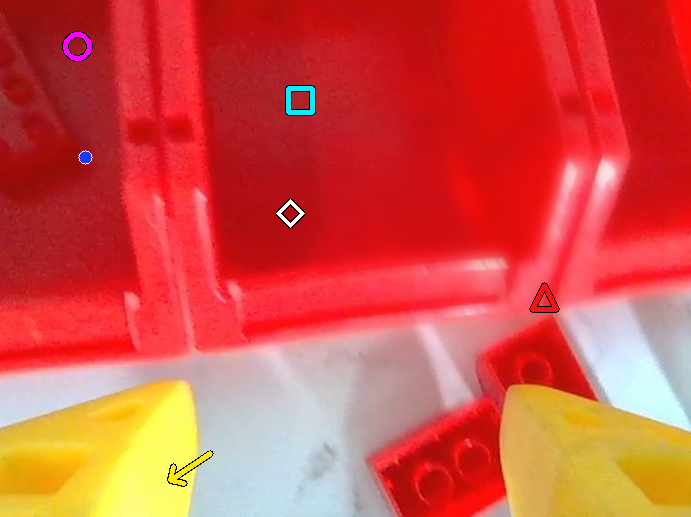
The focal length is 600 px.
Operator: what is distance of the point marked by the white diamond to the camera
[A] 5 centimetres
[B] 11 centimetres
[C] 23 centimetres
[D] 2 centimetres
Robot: C
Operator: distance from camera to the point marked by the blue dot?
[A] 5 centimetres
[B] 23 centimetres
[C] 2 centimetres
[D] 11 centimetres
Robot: B
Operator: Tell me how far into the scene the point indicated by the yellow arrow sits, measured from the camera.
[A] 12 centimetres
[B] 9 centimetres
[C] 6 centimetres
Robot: B
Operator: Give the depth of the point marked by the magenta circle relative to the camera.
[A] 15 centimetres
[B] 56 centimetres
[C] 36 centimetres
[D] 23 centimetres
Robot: D
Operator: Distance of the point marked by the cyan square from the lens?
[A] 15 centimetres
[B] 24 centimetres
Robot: B
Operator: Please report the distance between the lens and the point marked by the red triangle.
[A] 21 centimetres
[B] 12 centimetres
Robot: A
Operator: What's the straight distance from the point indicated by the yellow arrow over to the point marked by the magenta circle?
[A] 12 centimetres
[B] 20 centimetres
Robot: B
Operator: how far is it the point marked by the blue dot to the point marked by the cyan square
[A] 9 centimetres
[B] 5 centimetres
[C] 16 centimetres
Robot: A
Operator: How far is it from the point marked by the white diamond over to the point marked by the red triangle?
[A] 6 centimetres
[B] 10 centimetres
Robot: B
